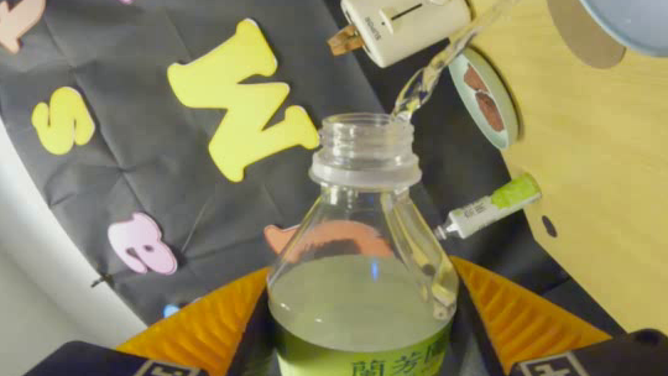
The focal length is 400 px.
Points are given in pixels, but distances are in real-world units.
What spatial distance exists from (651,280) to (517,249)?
1.836 ft

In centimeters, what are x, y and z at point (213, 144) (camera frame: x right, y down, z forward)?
(-29.9, -11.4, 95.2)

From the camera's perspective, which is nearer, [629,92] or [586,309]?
[629,92]

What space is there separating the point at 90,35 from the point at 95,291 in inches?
42.92

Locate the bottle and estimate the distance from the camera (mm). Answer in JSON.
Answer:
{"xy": [364, 318], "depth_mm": 104}

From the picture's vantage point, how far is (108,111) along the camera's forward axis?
94.9 cm

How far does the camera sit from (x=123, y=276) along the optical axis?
1.248m

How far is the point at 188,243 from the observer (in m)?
1.120

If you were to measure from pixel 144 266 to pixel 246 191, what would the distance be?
1.798ft

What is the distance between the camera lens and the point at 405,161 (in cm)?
11.3

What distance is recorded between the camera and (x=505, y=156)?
836 millimetres

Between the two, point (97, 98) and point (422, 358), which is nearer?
point (422, 358)

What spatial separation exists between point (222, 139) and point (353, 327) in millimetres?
899

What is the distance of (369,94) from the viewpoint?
0.825m

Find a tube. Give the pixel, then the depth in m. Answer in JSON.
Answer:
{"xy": [486, 208], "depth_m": 0.699}

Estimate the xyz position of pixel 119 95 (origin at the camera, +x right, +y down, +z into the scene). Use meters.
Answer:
(-0.576, -0.245, 0.922)

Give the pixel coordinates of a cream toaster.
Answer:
(407, 11)

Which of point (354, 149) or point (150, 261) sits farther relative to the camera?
point (150, 261)

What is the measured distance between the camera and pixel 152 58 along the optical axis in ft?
2.816

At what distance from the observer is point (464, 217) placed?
2.313 feet
